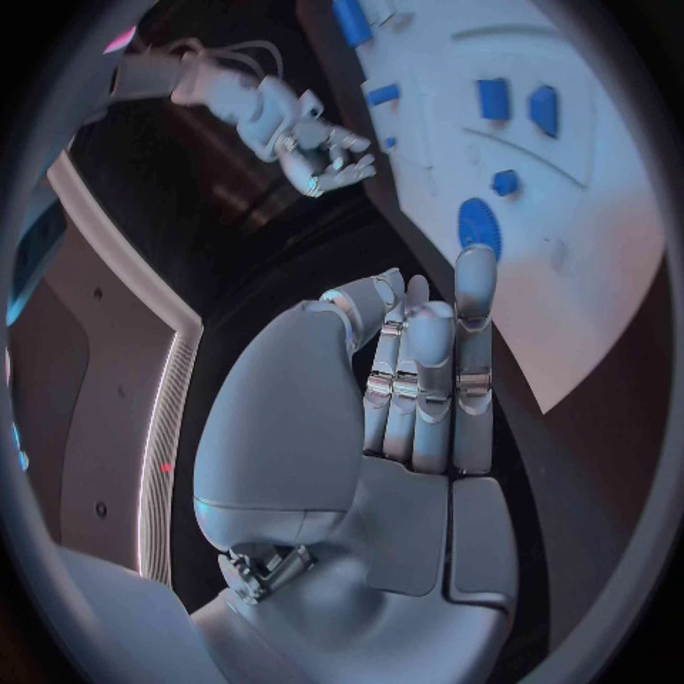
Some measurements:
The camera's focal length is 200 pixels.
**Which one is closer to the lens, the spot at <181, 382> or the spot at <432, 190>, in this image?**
the spot at <432, 190>

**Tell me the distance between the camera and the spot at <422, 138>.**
18.2 cm

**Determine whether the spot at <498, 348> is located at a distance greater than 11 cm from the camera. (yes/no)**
yes

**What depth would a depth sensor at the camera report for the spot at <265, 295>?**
106.3 cm

